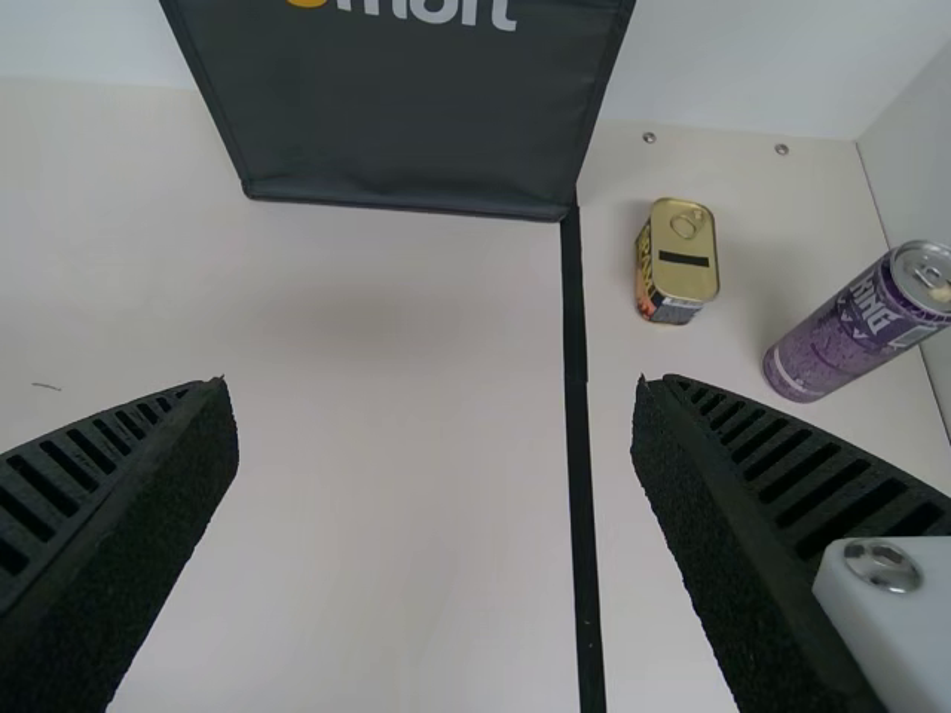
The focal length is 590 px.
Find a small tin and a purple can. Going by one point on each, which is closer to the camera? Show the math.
Small tin: at (682, 260), depth ≈ 47.9 cm
Purple can: at (855, 331), depth ≈ 39.2 cm
Comparison: 39.2 < 47.9
Closer to the camera: purple can
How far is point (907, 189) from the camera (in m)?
0.548
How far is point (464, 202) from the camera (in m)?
0.527
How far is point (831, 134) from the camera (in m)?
0.614
